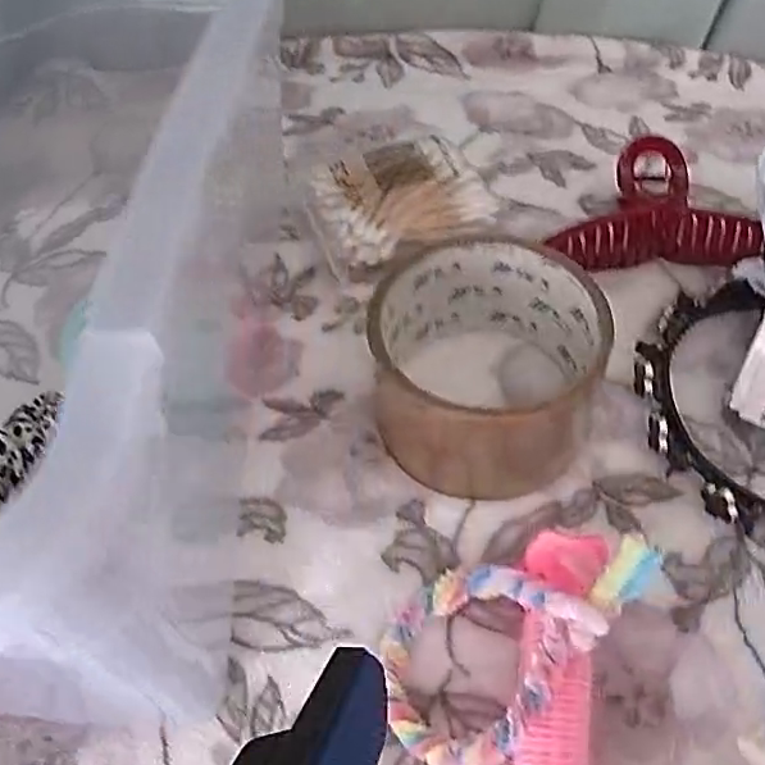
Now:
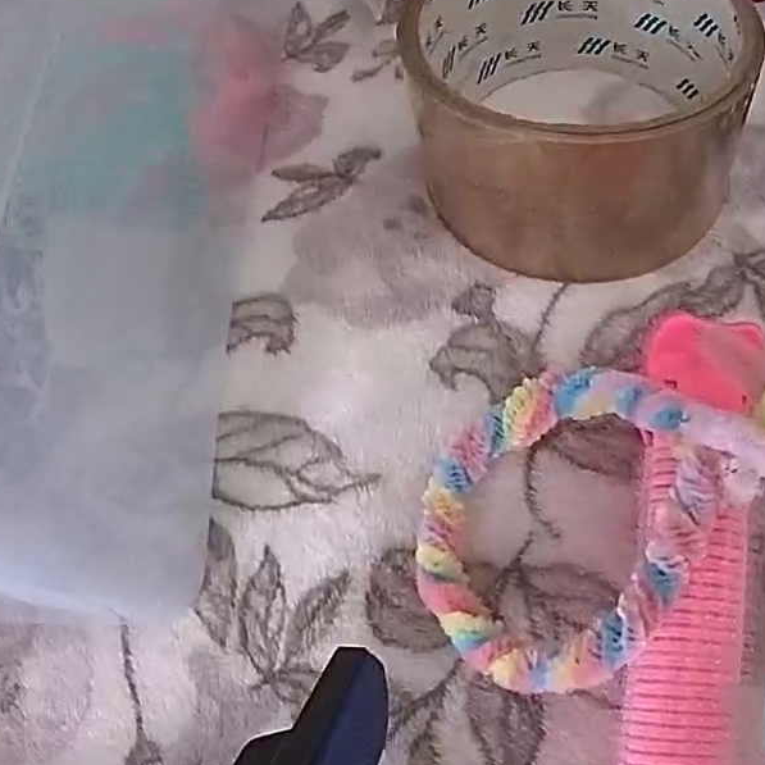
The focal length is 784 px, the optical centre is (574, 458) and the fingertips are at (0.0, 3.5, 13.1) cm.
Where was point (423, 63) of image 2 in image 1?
[381, 343]
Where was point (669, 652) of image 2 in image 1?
[540, 744]
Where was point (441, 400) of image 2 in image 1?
[389, 581]
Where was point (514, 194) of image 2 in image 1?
[439, 439]
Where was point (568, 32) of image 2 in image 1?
[480, 307]
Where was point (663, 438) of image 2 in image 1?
[535, 611]
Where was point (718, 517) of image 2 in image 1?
[569, 660]
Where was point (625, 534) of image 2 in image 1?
[512, 672]
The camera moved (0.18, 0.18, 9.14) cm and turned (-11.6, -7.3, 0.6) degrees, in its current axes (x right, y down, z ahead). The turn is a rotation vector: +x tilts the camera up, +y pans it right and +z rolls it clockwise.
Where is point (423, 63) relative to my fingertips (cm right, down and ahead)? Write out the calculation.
Match in image 1: (381, 343)
Lens distortion: too large to triangulate
Depth ≈ 15.5 cm
Right of the camera ≈ -3.3 cm
Down from the camera ≈ -8.7 cm
From the fingertips = (right, down, depth) - fingertips = (-3.3, -8.7, 15.5) - (0.0, 3.5, 13.1) = (-3.3, -12.2, 2.4) cm
Would closing now pinch that exact spot? no
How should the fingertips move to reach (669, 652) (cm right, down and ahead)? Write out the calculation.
Match in image 1: (540, 744)
Lens distortion: too large to triangulate
Depth ≈ 14.5 cm
Right of the camera = (x - centre x) × depth / focal length = (669 - 574) × 14.5 / 784 = 1.8 cm
Down from the camera = (y - centre y) × depth / focal length = (652 - 458) × 14.5 / 784 = 3.6 cm
From the fingertips = (right, down, depth) - fingertips = (1.8, 3.6, 14.5) - (0.0, 3.5, 13.1) = (1.8, 0.1, 1.4) cm
Would closing now pinch that exact spot? maybe
